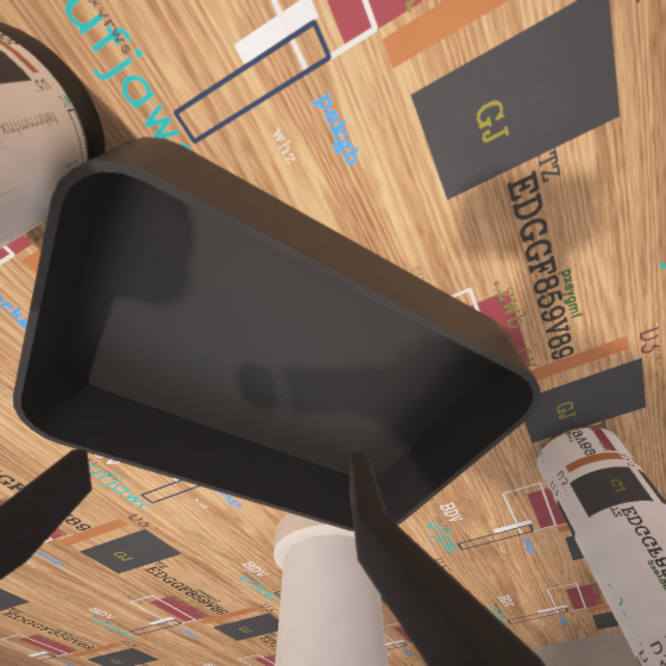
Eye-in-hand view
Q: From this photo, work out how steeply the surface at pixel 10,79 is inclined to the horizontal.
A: 90°
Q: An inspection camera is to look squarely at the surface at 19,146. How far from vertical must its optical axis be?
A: 90°
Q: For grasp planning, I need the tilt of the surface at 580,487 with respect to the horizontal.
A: 90°
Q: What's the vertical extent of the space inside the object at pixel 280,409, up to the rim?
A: 1.5 inches
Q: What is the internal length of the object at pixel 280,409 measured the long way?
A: 8.3 inches
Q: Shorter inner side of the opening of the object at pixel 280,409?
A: 5.6 inches
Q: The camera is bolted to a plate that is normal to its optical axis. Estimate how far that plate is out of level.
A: 35°
